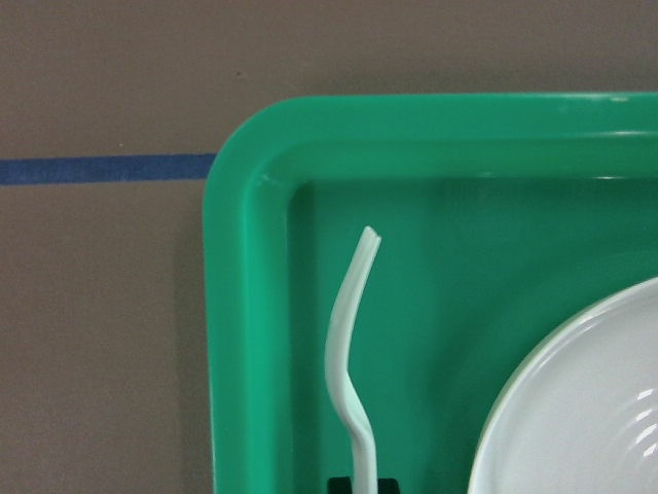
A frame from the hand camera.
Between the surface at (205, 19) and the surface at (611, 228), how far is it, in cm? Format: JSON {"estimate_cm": 17.3}
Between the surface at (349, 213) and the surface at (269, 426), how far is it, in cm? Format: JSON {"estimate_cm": 8.5}
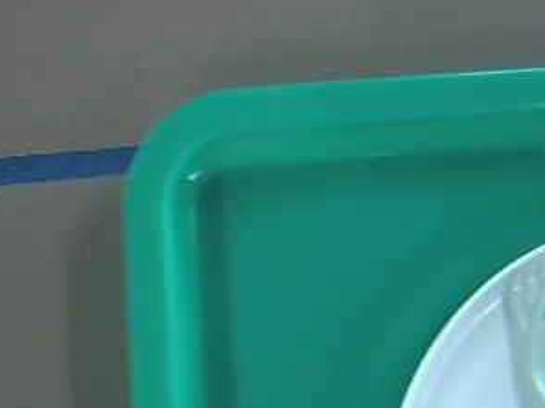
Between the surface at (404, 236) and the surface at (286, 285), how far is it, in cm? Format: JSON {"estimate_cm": 4.7}
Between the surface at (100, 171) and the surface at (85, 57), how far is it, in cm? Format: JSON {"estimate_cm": 4.0}
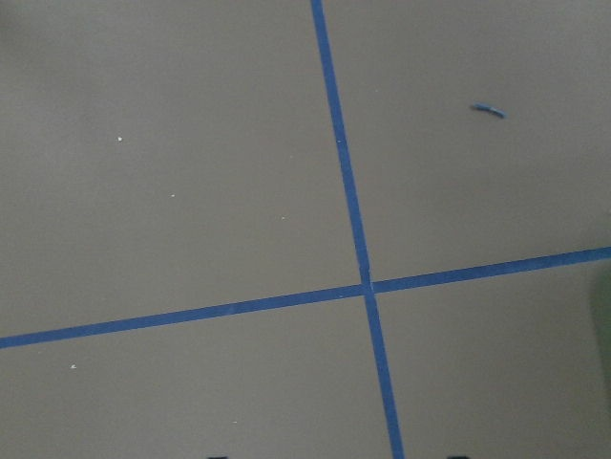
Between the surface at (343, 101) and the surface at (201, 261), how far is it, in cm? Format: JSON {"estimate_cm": 19.1}
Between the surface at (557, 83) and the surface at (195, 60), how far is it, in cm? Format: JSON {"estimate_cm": 31.9}
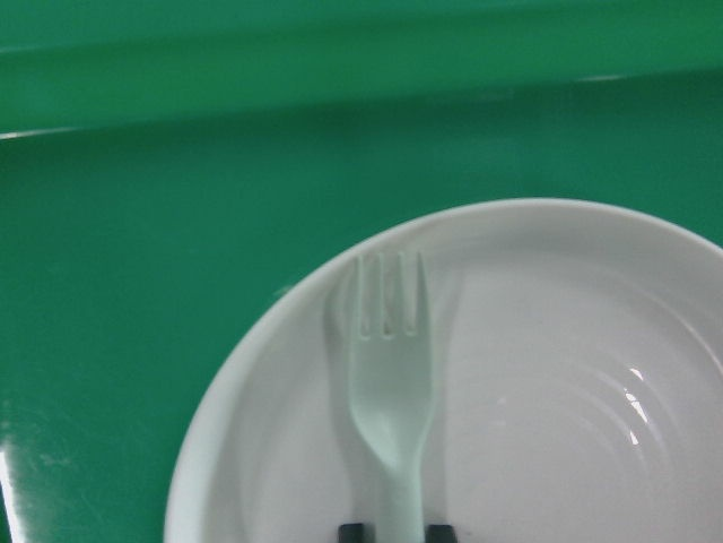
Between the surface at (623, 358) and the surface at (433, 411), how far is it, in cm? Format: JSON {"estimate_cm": 5.7}
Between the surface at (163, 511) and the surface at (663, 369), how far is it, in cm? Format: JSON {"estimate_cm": 14.9}
